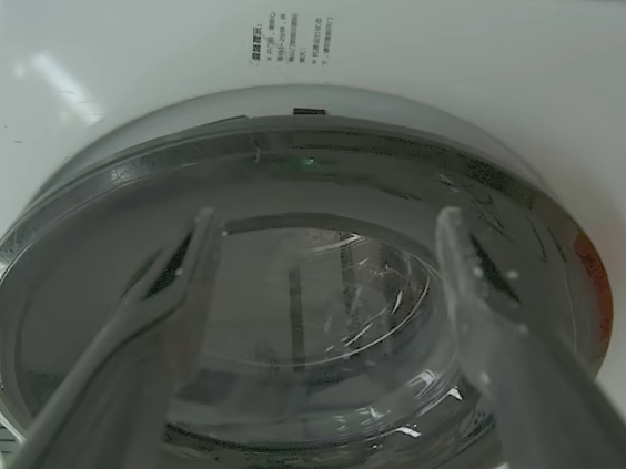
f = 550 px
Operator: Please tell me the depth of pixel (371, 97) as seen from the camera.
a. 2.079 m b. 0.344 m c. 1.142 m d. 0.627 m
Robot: b
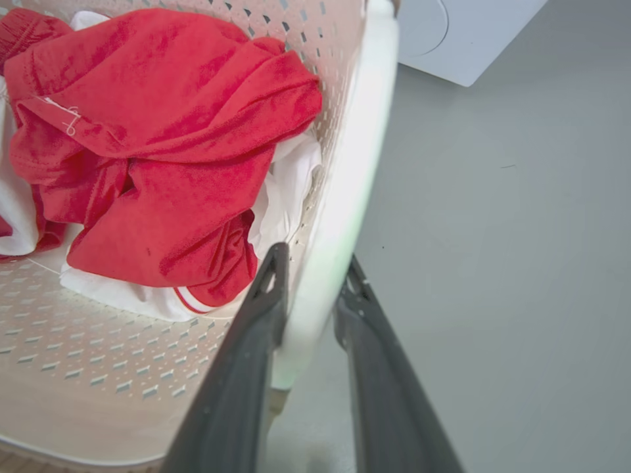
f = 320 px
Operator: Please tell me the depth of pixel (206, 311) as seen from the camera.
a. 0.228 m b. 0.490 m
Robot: a
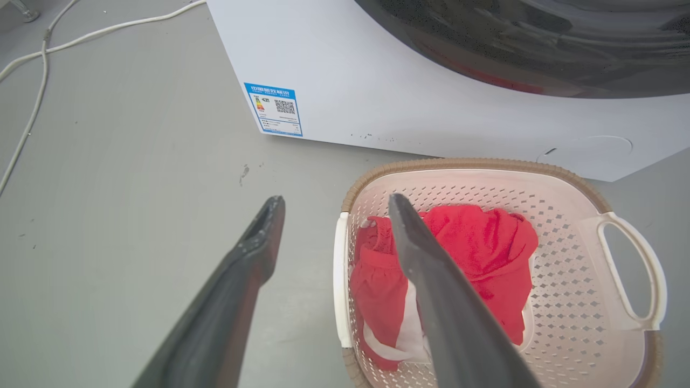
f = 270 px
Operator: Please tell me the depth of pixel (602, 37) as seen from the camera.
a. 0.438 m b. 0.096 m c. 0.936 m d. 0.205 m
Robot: d
